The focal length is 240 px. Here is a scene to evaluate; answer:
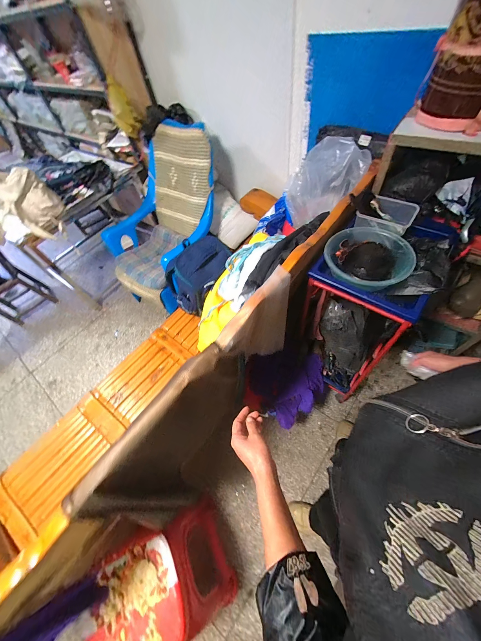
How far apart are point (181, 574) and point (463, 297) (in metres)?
1.448

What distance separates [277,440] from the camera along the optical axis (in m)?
1.222

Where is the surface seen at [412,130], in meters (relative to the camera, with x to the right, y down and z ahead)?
(0.538, -0.595, 0.738)

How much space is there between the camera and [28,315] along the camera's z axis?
207.8cm

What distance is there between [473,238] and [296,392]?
831 mm

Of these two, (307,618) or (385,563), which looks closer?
(385,563)

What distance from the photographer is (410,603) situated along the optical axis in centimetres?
14.0

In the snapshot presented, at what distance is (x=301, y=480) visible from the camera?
1120 millimetres

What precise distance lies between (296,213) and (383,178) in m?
0.328

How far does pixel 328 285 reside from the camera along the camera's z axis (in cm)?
71.0

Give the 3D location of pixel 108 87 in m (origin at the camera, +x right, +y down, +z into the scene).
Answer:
(-0.780, -1.383, 1.398)

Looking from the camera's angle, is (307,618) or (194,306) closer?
(307,618)

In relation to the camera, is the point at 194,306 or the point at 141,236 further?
the point at 141,236

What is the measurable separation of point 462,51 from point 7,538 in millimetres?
2045

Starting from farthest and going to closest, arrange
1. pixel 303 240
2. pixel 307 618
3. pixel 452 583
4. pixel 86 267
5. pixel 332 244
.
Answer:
1. pixel 86 267
2. pixel 303 240
3. pixel 332 244
4. pixel 307 618
5. pixel 452 583

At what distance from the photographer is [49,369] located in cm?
163.9

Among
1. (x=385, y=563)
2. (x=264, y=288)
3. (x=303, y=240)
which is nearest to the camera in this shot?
(x=385, y=563)

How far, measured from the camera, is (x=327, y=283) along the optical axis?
2.294ft

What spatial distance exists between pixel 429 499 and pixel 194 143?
163.6 centimetres

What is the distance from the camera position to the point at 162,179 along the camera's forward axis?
1.548m

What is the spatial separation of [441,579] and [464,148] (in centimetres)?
91.3

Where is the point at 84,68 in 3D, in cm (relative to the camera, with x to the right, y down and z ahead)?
(-99.4, -160.6, 150.3)

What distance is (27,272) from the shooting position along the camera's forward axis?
197.7cm
